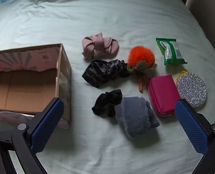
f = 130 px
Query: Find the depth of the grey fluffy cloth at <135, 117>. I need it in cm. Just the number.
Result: 24
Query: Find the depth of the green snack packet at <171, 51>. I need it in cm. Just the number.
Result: 34
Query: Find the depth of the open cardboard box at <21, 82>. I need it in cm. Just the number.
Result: 34
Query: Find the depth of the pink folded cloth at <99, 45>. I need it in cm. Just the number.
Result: 36
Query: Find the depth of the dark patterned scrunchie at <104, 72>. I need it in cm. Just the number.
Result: 32
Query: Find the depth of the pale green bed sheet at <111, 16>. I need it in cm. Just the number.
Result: 45
